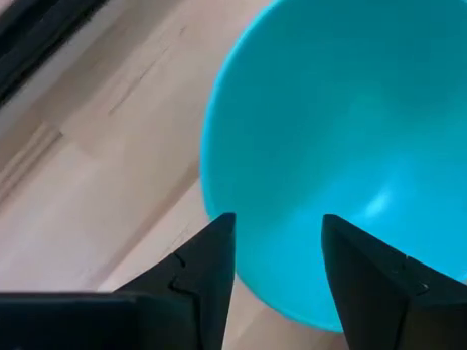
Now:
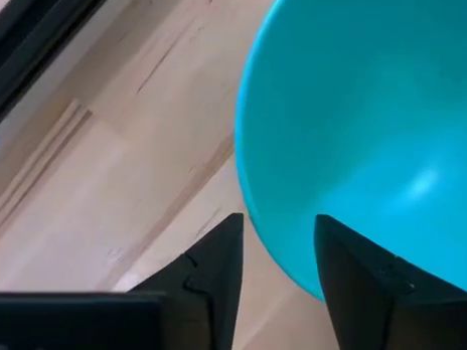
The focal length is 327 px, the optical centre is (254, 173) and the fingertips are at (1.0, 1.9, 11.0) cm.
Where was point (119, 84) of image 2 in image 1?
[90, 108]
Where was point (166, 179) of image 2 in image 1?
[135, 200]
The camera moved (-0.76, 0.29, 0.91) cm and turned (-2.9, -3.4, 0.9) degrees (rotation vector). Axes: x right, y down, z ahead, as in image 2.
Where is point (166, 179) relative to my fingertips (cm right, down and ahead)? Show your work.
In image 1: (135, 200)
Lens distortion: small
With the camera's turn undone = (135, 200) rotated by (2.9, 3.4, -0.9) degrees = (157, 185)
Parallax in x = 157 − 166 = -9 px, too small to triangulate
Estimated depth ≈ 17.6 cm
Right of the camera = (x − centre x) × depth ÷ focal length = (166 − 254) × 17.6 ÷ 327 = -4.7 cm
Down from the camera = (y − centre y) × depth ÷ focal length = (179 − 173) × 17.6 ÷ 327 = 0.3 cm
Offset = (right, down, depth) − fingertips = (-4.7, 0.3, 17.6) − (1.0, 1.9, 11.0) = (-5.7, -1.6, 6.6) cm
Between the fingers? no
